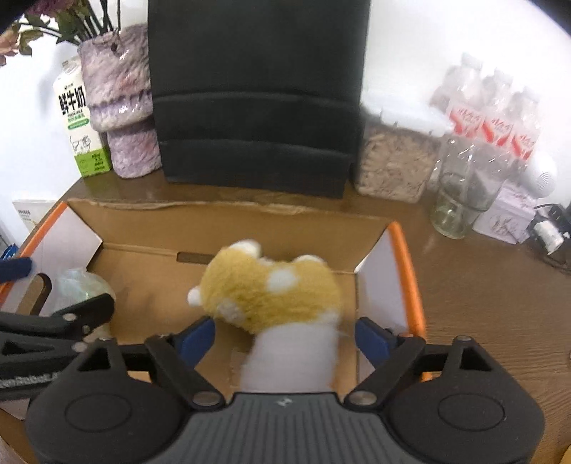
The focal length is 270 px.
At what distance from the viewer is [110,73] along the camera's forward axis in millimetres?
221

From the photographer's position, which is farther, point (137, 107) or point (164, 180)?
point (164, 180)

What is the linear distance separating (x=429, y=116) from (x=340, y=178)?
0.14 m

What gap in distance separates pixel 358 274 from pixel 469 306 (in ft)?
0.42

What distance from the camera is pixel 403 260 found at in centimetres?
16.5

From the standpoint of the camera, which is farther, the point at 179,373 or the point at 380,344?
the point at 380,344

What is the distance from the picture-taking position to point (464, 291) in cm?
23.6

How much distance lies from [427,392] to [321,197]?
11.83 inches

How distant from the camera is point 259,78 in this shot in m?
0.24

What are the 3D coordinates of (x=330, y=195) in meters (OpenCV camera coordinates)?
(0.056, -0.078, 0.327)

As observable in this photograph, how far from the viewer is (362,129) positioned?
26.8 cm

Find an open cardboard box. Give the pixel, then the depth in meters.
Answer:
(228, 232), 0.221 meters

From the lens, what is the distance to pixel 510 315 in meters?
0.21

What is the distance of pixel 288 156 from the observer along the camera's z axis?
301mm

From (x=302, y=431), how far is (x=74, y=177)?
740 millimetres

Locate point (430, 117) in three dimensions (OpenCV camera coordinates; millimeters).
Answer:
(168, -163, 245)

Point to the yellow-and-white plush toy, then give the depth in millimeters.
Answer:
(271, 289), 166 millimeters

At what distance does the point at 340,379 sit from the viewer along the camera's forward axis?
181mm

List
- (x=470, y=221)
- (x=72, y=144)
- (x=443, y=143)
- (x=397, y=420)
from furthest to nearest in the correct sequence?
(x=72, y=144) > (x=470, y=221) > (x=443, y=143) > (x=397, y=420)
